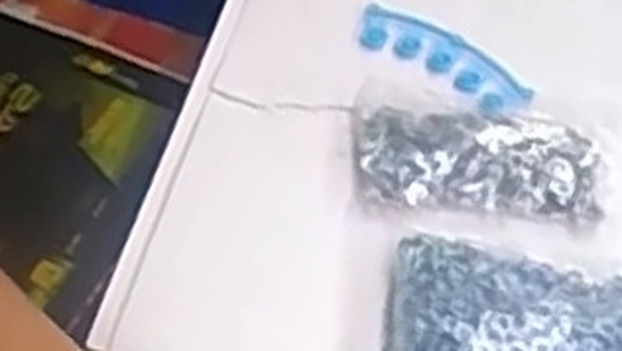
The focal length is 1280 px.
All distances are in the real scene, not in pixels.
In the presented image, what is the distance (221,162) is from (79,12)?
0.58 metres

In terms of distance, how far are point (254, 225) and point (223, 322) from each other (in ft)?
0.17

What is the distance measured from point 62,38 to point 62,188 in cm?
16.2

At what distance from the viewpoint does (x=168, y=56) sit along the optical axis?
1128 millimetres

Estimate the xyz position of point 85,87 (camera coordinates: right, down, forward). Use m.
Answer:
(-0.196, -0.076, 1.107)

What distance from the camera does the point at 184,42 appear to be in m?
1.13

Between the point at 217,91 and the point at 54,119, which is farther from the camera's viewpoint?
the point at 54,119

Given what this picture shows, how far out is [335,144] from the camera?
0.64 meters

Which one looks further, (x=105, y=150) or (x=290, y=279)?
(x=105, y=150)

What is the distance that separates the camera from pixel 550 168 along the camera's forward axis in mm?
619

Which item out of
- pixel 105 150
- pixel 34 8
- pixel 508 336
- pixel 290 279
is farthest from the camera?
pixel 34 8

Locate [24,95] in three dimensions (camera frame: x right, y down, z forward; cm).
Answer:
(-25.0, -7.0, 110.9)

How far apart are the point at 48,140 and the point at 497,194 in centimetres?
56.2

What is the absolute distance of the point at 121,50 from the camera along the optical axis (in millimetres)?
1136

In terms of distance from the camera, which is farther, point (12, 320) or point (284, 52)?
point (284, 52)

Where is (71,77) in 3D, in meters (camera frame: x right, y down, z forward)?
(-0.210, -0.086, 1.117)

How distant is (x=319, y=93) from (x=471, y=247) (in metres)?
0.12

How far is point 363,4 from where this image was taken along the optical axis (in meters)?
0.69

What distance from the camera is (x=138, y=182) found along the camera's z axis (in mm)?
1039

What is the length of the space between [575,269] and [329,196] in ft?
0.40

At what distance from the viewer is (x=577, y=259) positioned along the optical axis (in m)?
0.60

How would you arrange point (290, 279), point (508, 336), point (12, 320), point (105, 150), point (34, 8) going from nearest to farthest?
1. point (12, 320)
2. point (508, 336)
3. point (290, 279)
4. point (105, 150)
5. point (34, 8)

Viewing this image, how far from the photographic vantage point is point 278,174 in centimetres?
63.5
